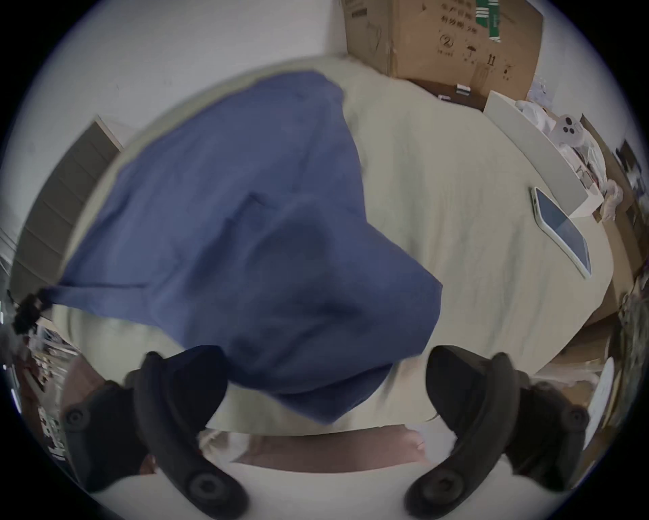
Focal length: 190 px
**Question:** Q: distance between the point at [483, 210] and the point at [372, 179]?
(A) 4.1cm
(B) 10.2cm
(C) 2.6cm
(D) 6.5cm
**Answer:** B

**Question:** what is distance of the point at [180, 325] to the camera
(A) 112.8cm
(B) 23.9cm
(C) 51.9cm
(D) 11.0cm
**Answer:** D

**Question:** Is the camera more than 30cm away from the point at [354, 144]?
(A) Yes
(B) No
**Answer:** B

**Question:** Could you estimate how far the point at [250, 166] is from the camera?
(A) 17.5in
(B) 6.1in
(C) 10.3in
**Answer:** B

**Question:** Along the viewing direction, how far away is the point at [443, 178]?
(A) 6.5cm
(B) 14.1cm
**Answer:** B

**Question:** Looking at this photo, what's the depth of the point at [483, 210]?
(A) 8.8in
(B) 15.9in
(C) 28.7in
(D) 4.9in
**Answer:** D

